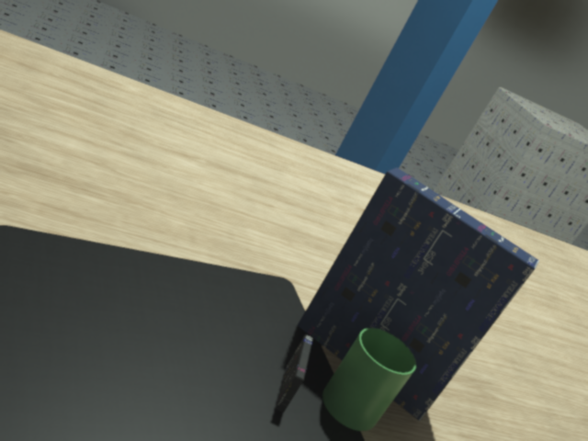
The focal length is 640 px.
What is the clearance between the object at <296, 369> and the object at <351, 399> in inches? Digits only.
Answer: 1
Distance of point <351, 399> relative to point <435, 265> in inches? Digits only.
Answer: 5
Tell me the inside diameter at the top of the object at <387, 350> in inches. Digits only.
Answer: 2
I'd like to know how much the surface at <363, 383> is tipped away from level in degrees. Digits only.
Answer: 90
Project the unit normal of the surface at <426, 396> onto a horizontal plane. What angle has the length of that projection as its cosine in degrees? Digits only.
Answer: 0
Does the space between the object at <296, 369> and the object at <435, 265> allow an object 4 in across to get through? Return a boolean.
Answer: False
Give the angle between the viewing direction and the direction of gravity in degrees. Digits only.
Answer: 65
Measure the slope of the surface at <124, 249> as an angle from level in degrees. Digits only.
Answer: 1
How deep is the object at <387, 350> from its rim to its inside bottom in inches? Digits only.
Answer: 2
